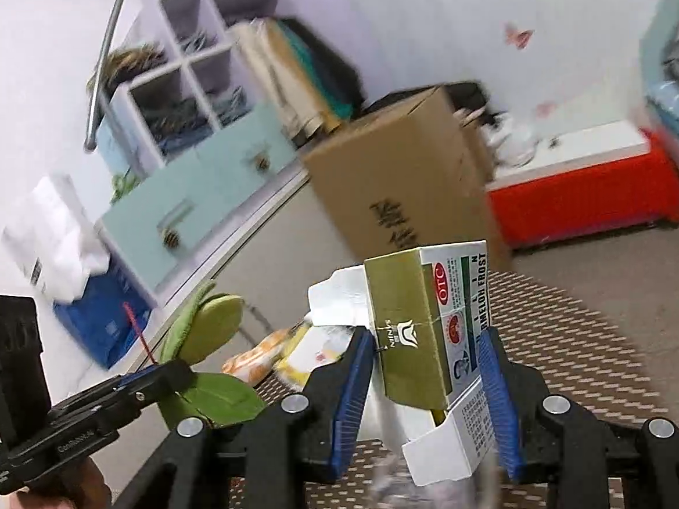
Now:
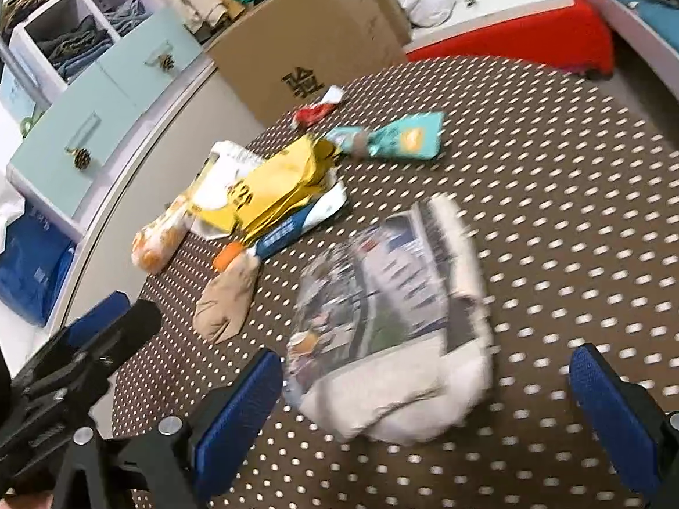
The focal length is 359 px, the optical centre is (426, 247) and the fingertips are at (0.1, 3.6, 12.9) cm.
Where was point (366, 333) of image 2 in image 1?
out of view
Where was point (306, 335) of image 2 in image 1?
out of view
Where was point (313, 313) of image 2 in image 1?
[382, 499]
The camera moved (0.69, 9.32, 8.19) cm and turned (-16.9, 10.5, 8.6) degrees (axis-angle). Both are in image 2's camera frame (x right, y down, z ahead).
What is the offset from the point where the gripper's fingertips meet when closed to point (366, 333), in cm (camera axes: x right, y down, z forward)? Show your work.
In image 1: out of view, so can't triangulate
Depth ≈ 14.9 cm
Right of the camera = (x − centre x) × depth / focal length = (366 − 426) × 14.9 / 359 = -2.5 cm
Down from the camera = (y − centre y) × depth / focal length = (333 − 247) × 14.9 / 359 = 3.6 cm
From the fingertips = (right, down, depth) − fingertips = (-2.5, 3.6, 14.9) − (0.1, 3.6, 12.9) = (-2.6, 0.0, 2.0) cm
Is that point where the fingertips would close? no
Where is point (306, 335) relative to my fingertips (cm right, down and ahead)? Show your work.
In image 1: out of view, so can't triangulate
Depth ≈ 17.0 cm
Right of the camera ≈ -6.0 cm
Down from the camera ≈ 4.4 cm
From the fingertips = (right, down, depth) − fingertips = (-6.0, 4.4, 17.0) − (0.1, 3.6, 12.9) = (-6.1, 0.8, 4.1) cm
Is that point where the fingertips would close? no
